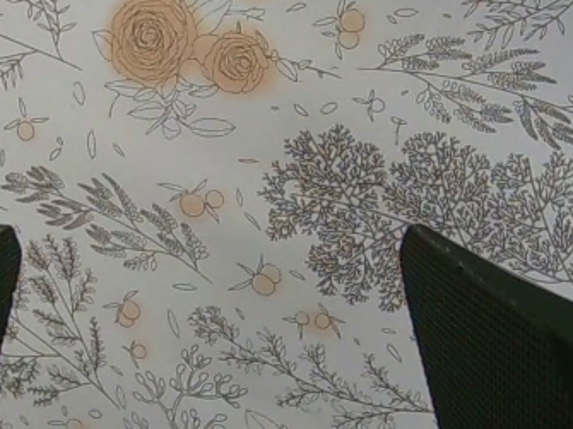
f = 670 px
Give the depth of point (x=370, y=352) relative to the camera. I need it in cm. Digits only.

30.4

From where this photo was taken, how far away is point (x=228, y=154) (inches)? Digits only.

11.7

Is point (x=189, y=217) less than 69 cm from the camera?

Yes

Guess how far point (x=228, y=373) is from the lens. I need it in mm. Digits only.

316

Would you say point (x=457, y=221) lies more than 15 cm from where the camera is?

Yes

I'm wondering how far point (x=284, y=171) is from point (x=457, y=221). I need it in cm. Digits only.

7.5

